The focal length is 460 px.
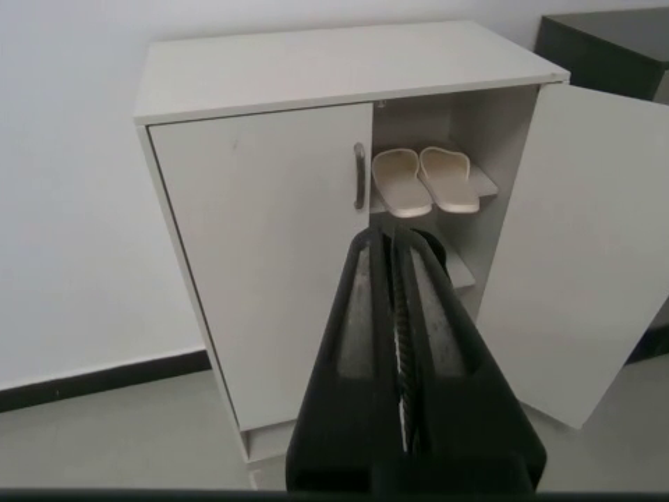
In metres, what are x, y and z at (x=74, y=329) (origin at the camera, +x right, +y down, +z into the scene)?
(-0.492, 0.149, 0.880)

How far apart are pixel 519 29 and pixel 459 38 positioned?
193 mm

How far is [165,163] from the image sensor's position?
0.446 metres

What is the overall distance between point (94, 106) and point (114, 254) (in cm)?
26.0

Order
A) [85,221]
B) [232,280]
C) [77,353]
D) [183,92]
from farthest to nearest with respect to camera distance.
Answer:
[77,353] → [85,221] → [232,280] → [183,92]

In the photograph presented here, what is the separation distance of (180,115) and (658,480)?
1052mm

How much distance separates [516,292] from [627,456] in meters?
0.508

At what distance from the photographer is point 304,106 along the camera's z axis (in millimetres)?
444

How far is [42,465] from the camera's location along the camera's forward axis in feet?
2.906

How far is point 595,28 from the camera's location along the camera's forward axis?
2.124ft

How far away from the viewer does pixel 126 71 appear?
2.061 feet

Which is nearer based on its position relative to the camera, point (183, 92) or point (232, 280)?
point (183, 92)

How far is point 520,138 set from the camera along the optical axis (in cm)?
58.4

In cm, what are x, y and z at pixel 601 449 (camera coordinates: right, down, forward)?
(54.3, 40.4, 90.2)

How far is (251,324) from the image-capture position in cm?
61.7

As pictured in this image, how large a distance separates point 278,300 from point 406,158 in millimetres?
278

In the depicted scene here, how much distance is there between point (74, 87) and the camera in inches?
24.72

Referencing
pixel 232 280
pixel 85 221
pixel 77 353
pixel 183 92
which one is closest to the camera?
pixel 183 92

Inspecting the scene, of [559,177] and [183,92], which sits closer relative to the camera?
[183,92]

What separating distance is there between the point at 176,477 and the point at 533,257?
2.460 ft

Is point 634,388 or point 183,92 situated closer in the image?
point 183,92

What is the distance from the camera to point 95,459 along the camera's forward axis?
2.927ft

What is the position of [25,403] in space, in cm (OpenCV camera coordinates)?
(-63.4, 31.4, 95.5)
